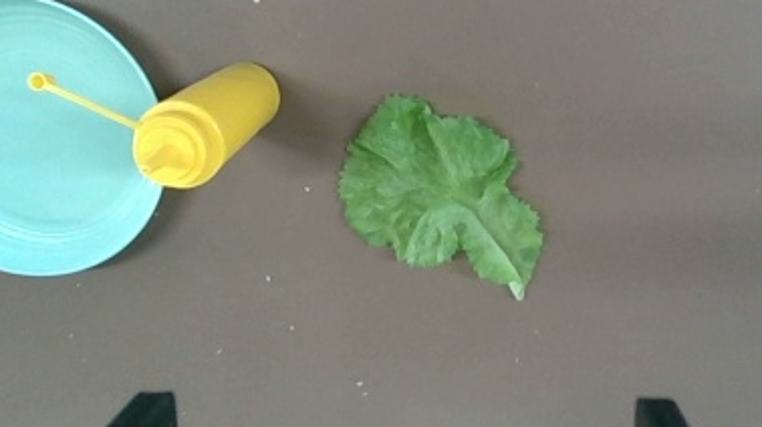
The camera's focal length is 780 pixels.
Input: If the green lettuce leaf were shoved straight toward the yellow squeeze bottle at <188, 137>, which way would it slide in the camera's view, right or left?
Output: left
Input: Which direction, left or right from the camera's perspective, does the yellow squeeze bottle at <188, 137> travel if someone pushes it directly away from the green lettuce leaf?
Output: left
